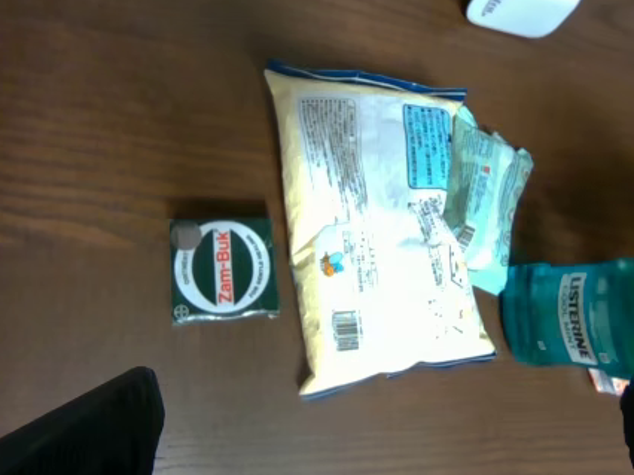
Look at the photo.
**Is the green Zam-Buk box seen at (223, 247) more than 10 centimeters wide from edge to edge? Yes or no?**
no

**Tell me whether the white snack bag seen at (381, 283) is left or right of the bottle seen at (578, 308) in the image.**
left

**Toward the teal wipes packet seen at (491, 167): must the white snack bag seen at (381, 283) shift left or right in the frame?**
right

**Measured against the white snack bag seen at (381, 283), does the green Zam-Buk box seen at (223, 247) sit left or right in the frame?**
left

**To bring the teal wipes packet seen at (491, 167) over to the white snack bag seen at (381, 283), does the robot need to move it down or up in the image?**
down

